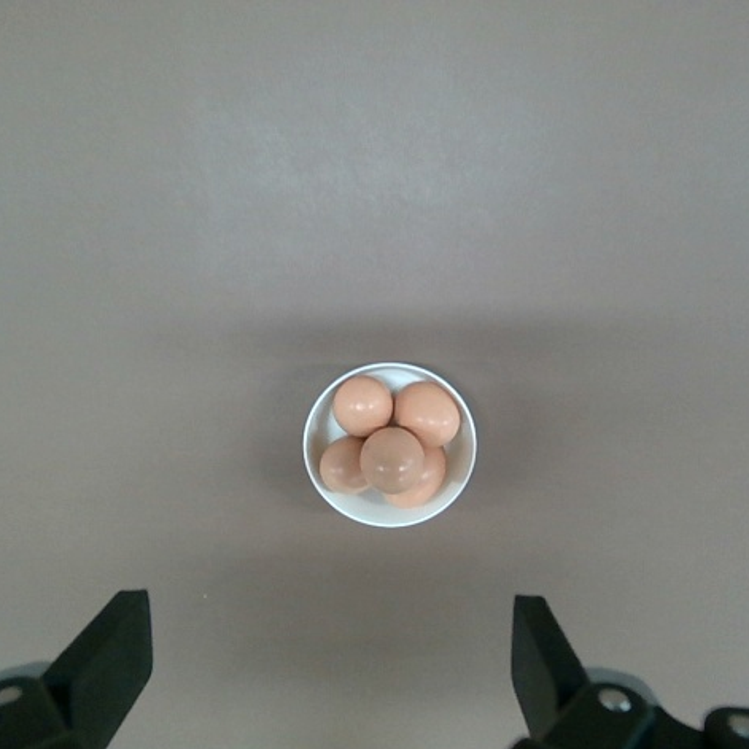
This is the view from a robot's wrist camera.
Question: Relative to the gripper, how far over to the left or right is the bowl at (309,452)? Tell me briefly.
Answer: About 3.4 centimetres left.

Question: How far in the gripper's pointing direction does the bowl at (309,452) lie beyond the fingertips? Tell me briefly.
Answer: 26.4 centimetres along the approach axis.

